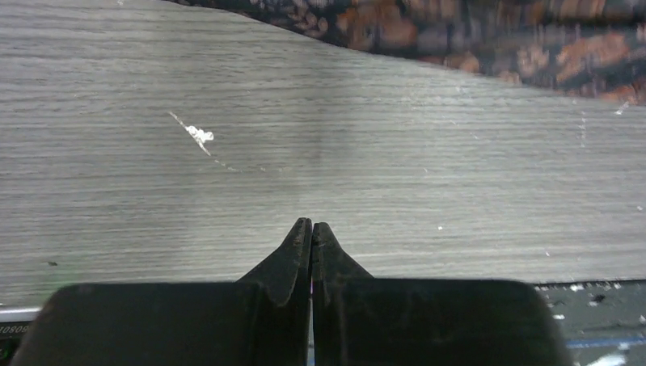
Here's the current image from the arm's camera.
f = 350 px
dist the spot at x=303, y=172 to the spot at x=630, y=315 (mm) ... 268
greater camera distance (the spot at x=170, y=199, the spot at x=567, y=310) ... spot at x=567, y=310
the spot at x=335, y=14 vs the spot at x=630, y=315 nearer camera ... spot at x=335, y=14
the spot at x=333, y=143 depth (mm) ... 154
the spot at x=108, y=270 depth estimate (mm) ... 176
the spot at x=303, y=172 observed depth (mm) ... 160
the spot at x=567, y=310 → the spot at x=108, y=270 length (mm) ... 291
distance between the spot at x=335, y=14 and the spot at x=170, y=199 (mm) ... 106
